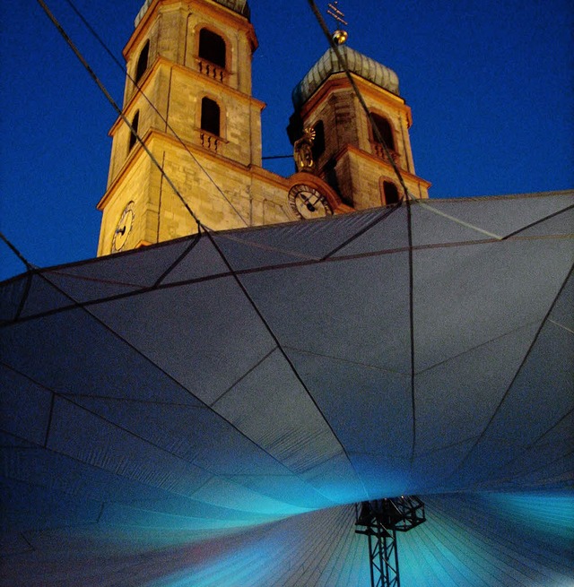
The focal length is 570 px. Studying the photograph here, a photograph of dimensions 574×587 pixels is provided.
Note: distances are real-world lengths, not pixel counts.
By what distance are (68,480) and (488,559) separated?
1031 cm

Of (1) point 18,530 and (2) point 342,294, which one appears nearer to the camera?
(2) point 342,294

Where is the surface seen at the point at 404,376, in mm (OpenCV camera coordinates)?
(1148, 812, 5500)

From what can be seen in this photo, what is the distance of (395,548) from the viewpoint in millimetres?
13750

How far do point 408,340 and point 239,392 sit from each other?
1752 millimetres

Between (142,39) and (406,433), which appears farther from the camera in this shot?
(142,39)

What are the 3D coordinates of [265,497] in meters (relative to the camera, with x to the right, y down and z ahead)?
(-0.32, 2.95, 8.16)

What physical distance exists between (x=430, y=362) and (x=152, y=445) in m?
3.14

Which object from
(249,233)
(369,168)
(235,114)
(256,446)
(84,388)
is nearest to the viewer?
(249,233)

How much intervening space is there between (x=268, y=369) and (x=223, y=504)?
3.48m

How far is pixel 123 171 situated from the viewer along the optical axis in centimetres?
1734

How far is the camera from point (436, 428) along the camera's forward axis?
6.31m

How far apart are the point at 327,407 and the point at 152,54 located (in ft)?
56.6

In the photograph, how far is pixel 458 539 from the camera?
13.1 meters

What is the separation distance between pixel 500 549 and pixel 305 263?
35.2ft

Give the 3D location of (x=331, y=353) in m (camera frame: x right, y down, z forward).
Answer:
(0.42, 0.57, 5.31)

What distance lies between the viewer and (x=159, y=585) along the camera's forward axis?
10.1 meters

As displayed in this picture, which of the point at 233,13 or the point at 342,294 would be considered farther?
the point at 233,13

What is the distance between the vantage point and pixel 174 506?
24.8 ft

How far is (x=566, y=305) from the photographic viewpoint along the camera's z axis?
4914 millimetres

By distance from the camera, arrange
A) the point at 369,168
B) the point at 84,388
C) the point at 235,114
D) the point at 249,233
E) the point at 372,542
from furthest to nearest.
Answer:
the point at 369,168 → the point at 235,114 → the point at 372,542 → the point at 84,388 → the point at 249,233

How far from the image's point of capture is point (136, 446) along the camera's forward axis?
621 cm

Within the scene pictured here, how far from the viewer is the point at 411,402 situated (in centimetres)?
582
